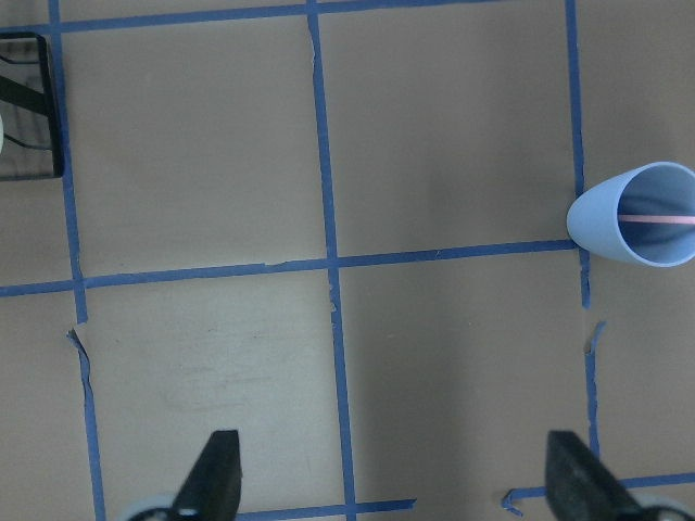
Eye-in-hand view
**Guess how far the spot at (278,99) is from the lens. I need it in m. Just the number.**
0.471

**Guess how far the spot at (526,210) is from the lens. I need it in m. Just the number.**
0.479

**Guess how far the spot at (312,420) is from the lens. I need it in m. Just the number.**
0.482

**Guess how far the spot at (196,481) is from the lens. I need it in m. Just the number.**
0.117

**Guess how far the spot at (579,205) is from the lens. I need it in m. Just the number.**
0.447

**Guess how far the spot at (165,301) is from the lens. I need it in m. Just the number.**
0.476

